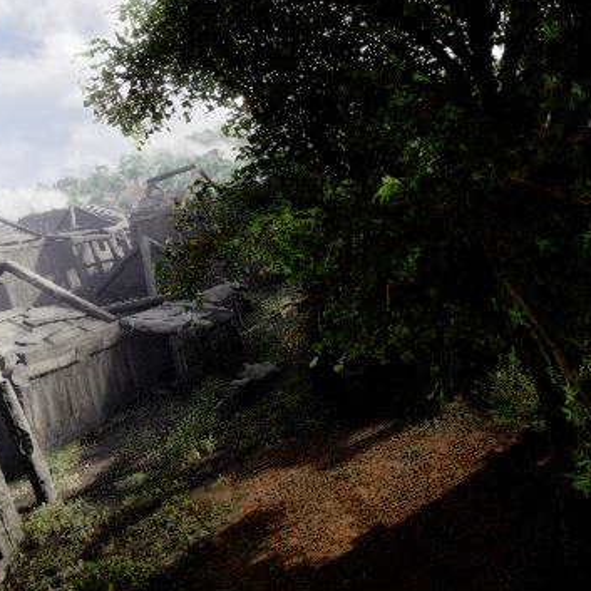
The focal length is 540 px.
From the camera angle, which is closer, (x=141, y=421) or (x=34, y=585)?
(x=34, y=585)

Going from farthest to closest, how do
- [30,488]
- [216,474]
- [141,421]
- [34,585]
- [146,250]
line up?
[146,250], [141,421], [30,488], [216,474], [34,585]

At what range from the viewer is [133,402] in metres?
22.2

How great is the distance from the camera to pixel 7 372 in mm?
17631

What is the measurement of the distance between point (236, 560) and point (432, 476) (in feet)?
13.6

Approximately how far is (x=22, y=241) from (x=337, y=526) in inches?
1788

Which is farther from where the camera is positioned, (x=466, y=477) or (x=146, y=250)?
(x=146, y=250)

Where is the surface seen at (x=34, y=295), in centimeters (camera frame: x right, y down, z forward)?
(-2004, -22, 4598)

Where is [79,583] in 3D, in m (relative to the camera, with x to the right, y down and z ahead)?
(-3.95, 5.41, 11.34)

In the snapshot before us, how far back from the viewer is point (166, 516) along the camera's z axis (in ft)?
42.4

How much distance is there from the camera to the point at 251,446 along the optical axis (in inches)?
605

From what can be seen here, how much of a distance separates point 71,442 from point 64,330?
12.8ft

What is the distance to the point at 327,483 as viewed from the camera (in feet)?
40.2

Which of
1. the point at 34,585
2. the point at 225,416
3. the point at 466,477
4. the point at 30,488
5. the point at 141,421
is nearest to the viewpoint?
the point at 466,477

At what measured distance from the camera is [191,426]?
16.9 metres

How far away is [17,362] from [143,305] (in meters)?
7.68

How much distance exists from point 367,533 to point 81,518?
703 centimetres

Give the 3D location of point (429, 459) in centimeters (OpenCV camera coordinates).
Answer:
(306, 365, 1195)

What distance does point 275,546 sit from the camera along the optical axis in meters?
10.6

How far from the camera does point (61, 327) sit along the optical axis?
20.6 m

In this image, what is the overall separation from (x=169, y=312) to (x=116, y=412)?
14.3 ft

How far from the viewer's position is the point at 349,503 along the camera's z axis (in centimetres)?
1129

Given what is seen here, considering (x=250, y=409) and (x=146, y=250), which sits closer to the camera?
(x=250, y=409)
